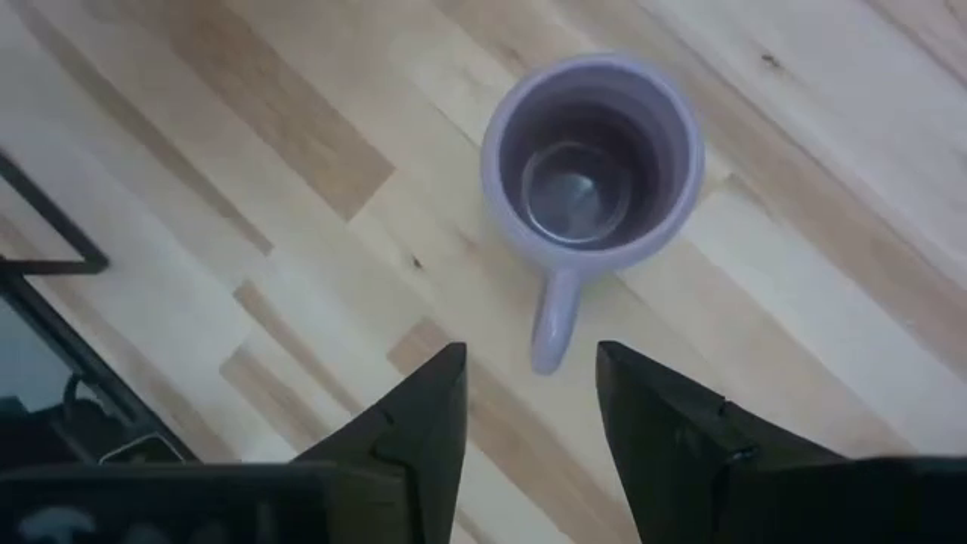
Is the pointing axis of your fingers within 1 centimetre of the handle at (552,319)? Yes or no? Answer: no
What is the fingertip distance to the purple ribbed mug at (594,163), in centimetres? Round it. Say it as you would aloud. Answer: twenty centimetres
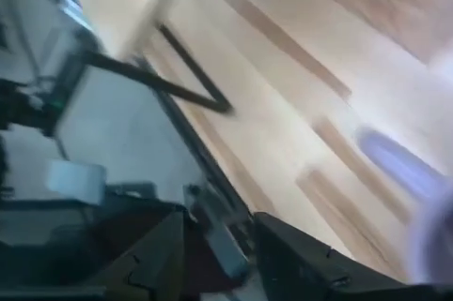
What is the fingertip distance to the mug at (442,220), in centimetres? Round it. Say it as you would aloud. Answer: ten centimetres
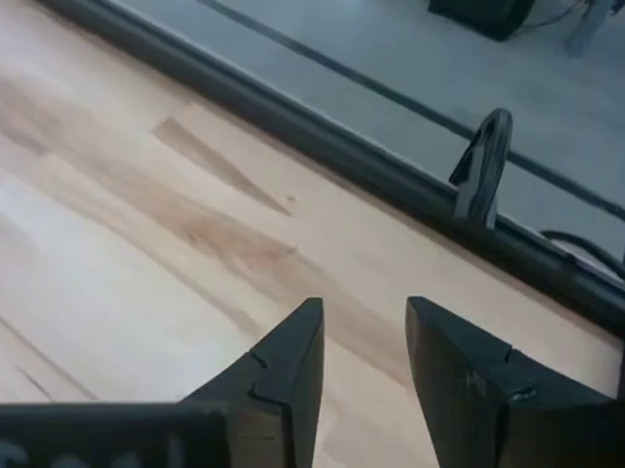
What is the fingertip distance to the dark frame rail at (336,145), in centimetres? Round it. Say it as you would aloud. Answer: eighteen centimetres
